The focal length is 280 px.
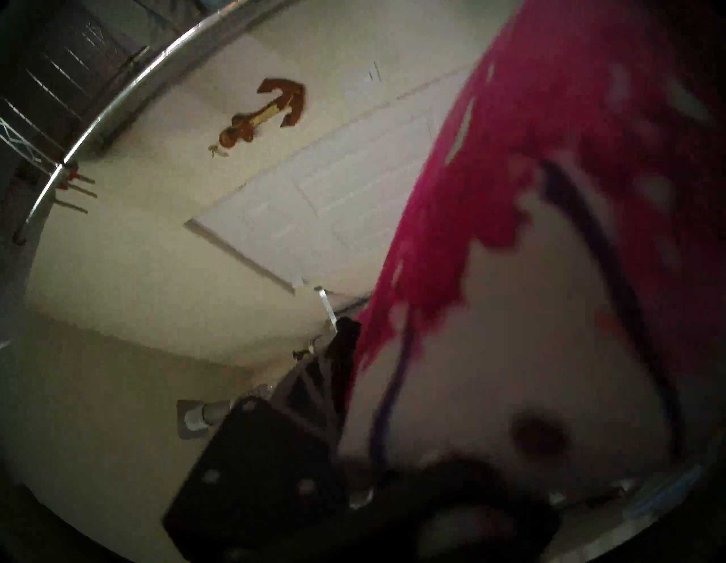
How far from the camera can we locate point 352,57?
0.73 meters

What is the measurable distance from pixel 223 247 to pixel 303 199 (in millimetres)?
445

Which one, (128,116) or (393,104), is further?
(393,104)

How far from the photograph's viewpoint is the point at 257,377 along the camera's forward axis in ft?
8.58

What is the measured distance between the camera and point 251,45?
62.7 cm

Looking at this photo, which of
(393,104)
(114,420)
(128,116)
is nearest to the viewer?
(128,116)

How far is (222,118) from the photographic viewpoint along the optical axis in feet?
2.52

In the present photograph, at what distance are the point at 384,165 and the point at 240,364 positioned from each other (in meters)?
2.20

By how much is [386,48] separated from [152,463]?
92.44 inches

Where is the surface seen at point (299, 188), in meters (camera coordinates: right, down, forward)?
(-0.252, -0.378, 1.121)

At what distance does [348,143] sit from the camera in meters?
1.01

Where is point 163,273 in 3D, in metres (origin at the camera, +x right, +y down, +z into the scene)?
(-0.957, -0.031, 1.247)

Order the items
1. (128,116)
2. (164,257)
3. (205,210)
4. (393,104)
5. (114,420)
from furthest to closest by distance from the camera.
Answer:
1. (114,420)
2. (164,257)
3. (205,210)
4. (393,104)
5. (128,116)

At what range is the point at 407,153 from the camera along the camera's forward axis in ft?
3.72

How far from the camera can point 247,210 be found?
1.13 meters

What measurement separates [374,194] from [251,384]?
86.66 inches

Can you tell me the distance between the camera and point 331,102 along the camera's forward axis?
82.9 centimetres

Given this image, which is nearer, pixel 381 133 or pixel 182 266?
pixel 381 133

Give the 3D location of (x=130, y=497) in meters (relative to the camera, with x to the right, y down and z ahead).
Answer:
(-1.277, 1.205, 1.121)

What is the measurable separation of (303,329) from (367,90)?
70.58 inches

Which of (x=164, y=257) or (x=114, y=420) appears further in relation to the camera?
(x=114, y=420)

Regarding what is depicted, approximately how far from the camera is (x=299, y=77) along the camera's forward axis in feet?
2.42

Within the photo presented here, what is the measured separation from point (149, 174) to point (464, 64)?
3.686 feet
